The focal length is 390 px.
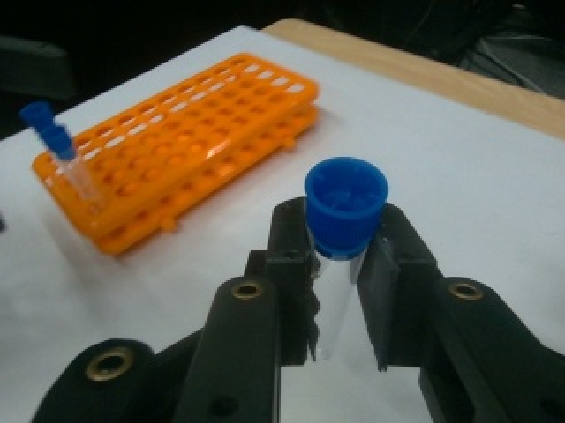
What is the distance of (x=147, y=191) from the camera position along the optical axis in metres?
0.293

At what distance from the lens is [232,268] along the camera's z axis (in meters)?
0.293

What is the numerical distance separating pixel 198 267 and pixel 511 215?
245 mm

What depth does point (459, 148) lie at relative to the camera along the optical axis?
34.8 centimetres

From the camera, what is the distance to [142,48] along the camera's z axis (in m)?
0.916

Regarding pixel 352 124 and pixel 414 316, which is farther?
pixel 352 124

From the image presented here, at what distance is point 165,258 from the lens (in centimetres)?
30.9

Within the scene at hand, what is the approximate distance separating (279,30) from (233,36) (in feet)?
0.264

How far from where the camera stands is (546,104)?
0.406 m

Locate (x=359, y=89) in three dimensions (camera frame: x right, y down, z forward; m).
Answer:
(0.088, -0.141, 0.436)

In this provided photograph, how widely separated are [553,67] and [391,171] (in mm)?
1614

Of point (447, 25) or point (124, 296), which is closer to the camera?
point (124, 296)

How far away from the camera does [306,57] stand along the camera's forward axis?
1.642 feet

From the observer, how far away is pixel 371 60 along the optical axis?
1.681 ft

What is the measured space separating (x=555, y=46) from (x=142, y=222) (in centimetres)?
194.9

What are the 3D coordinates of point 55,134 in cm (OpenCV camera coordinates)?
(-13.9, -4.7, 23.9)

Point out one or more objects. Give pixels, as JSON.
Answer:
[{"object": "clear test tube", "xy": [334, 304]}]

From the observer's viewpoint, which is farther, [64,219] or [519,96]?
[519,96]
